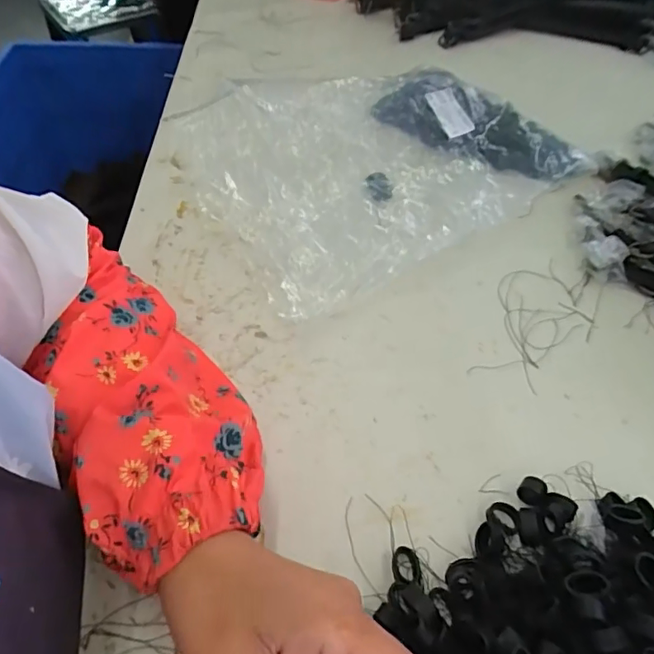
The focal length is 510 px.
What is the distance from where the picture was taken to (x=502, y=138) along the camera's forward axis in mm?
503

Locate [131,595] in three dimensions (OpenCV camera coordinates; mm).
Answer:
(-109, 151, 284)

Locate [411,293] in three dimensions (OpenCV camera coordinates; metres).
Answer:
(0.069, -0.027, 0.413)

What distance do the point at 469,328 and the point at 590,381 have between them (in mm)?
94

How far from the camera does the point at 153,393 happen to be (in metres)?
0.275

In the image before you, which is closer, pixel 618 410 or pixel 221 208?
pixel 618 410

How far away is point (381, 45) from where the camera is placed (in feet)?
2.257

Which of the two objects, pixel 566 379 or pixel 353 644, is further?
pixel 566 379

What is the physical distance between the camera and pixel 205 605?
0.211 m

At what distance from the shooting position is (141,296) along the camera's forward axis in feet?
1.057

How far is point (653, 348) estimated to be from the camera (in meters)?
0.392

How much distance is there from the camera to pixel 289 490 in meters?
0.326

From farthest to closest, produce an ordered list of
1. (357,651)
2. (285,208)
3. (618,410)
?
1. (285,208)
2. (618,410)
3. (357,651)

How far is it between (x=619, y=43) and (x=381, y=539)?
0.706 metres

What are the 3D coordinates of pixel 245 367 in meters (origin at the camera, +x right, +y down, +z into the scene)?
(-0.060, 0.030, 0.374)

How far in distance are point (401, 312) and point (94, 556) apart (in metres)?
0.266

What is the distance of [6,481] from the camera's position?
20.0 centimetres

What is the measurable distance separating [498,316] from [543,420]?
0.093 metres

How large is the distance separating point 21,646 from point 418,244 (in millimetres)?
363

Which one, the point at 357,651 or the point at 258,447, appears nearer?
the point at 357,651

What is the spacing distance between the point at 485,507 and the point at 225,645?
18.4 centimetres

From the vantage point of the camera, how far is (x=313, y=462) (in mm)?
336

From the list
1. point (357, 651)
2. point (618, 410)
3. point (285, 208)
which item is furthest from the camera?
point (285, 208)
